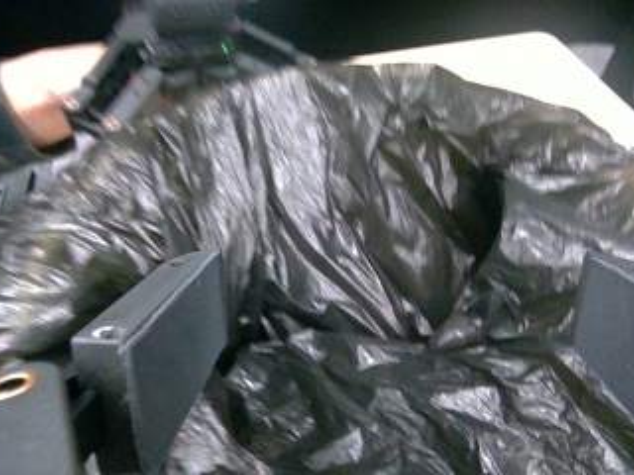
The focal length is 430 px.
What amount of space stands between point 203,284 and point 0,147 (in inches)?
12.95

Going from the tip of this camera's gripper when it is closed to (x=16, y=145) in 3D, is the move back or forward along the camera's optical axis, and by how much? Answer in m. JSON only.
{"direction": "forward", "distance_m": 0.225}

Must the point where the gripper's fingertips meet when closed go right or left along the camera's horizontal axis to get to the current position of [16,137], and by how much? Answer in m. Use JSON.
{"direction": "left", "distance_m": 0.236}

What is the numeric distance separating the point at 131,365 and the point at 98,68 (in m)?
0.229

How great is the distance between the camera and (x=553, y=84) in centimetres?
51.2

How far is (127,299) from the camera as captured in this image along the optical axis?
0.257 ft

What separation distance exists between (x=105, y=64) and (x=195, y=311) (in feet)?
0.692

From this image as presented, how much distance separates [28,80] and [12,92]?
1.4cm

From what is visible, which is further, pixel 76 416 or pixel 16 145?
pixel 16 145

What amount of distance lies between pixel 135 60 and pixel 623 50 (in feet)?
5.221

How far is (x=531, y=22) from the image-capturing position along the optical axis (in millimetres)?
1170

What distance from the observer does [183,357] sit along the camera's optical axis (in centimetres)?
8.2

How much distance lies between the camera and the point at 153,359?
0.071 meters

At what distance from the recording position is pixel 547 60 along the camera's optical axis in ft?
1.778

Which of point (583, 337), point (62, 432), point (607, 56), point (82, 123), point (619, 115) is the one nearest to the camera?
point (62, 432)

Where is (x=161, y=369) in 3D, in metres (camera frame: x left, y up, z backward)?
(0.026, -0.022, -0.074)

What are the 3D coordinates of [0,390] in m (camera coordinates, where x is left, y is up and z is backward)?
(0.042, -0.021, -0.061)

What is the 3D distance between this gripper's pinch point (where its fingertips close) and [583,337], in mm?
48

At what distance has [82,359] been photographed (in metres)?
0.065

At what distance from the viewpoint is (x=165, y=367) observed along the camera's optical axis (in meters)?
0.075

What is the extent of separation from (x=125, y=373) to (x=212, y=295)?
34 mm

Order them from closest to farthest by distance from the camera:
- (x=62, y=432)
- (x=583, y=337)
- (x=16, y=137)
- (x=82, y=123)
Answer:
1. (x=62, y=432)
2. (x=583, y=337)
3. (x=82, y=123)
4. (x=16, y=137)

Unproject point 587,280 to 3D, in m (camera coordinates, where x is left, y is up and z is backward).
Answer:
(-0.059, -0.009, -0.089)

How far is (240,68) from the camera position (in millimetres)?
260

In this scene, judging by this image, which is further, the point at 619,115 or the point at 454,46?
the point at 454,46

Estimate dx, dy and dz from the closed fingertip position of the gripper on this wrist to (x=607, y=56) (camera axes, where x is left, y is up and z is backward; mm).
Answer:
(-947, 612, -1233)
